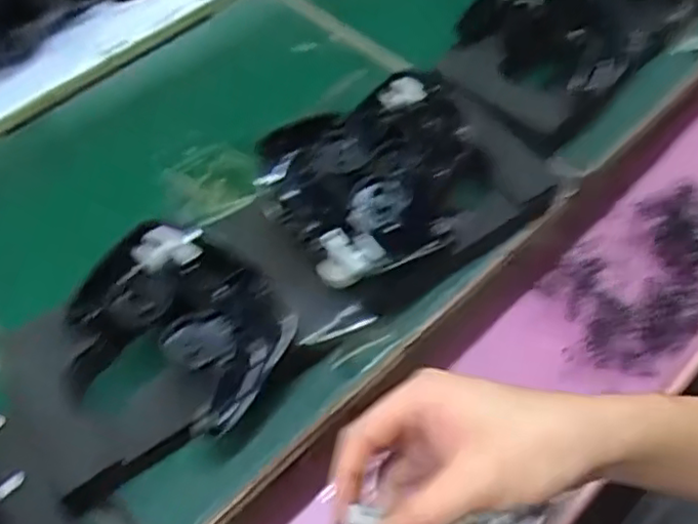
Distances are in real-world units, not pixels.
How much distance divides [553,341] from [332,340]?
208 mm

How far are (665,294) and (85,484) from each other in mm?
464

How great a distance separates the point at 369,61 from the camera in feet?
2.08

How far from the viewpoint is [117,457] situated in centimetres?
40.8

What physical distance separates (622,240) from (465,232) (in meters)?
0.20

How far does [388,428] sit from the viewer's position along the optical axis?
1.182ft

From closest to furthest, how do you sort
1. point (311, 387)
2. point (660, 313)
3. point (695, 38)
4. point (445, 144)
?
point (311, 387) < point (445, 144) < point (660, 313) < point (695, 38)

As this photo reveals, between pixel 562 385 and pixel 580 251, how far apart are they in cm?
12.8

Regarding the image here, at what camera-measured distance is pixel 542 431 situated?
0.33 m

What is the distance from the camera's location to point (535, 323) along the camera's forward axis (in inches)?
22.41

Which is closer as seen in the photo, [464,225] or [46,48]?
[464,225]

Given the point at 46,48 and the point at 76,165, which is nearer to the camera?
the point at 76,165

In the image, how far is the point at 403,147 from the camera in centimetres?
49.2

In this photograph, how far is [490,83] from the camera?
0.57 meters

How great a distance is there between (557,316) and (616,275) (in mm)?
66

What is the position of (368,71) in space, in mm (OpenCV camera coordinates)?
(18, -175, 628)

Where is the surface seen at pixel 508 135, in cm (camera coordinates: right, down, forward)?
(12.3, -9.7, 51.9)

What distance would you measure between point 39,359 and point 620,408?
1.176 ft

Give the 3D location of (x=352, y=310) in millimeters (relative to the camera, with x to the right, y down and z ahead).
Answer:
(2, 33, 463)

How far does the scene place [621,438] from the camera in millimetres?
332

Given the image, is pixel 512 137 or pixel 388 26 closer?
pixel 512 137

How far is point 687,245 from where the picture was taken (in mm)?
591

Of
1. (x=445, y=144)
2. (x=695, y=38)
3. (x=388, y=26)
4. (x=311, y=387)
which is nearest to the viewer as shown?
(x=311, y=387)
